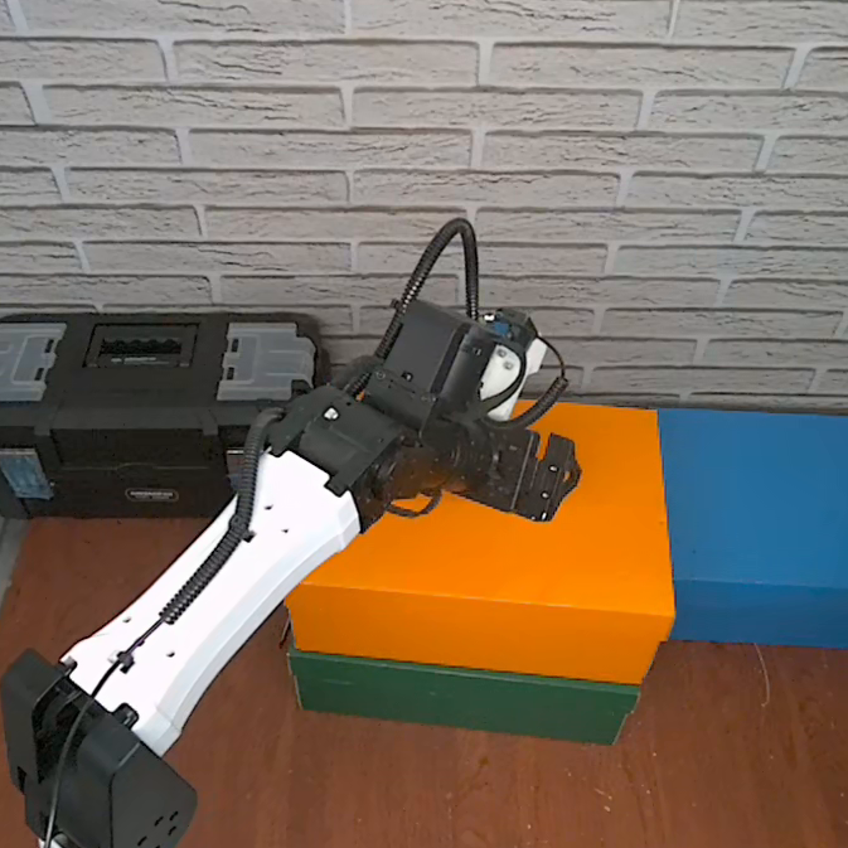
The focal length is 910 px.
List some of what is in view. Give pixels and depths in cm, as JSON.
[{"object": "green shoebox", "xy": [340, 684], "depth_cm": 89.6}, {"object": "black plastic toolbox", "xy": [51, 415], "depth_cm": 99.0}]
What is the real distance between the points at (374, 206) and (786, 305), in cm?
52.7
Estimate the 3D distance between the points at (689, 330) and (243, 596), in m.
0.85
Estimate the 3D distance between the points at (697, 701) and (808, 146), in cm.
60.4
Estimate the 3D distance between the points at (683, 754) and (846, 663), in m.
0.23
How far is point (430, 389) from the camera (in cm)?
58.5
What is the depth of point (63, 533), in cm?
111.0
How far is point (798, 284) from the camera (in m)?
1.12
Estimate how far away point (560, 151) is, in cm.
98.2
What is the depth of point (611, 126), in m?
0.96
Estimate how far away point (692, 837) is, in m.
0.88
